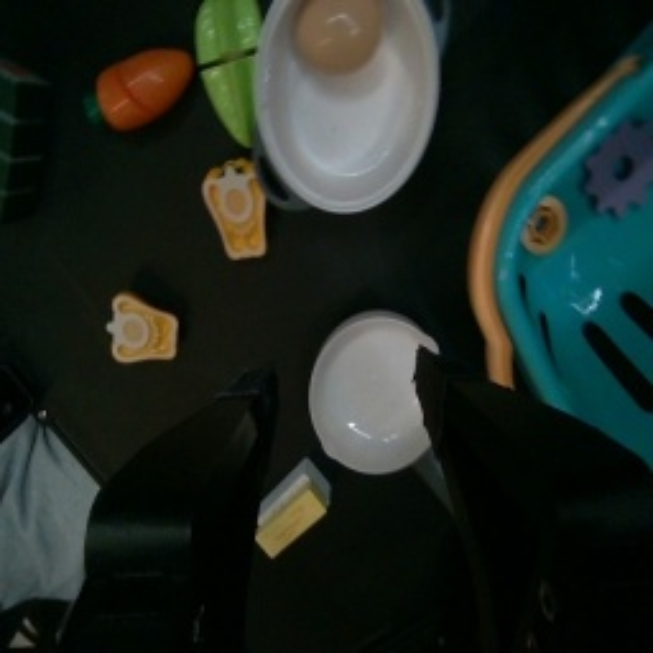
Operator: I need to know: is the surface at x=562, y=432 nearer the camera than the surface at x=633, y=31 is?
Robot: yes
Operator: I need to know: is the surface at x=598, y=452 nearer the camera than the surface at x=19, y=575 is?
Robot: yes
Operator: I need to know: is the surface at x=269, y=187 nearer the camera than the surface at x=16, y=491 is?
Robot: yes
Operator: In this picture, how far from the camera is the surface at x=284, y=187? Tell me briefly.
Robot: Estimated at 28.2 centimeters.
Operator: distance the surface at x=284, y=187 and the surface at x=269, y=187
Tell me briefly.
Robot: Somewhere around 1.1 centimeters.
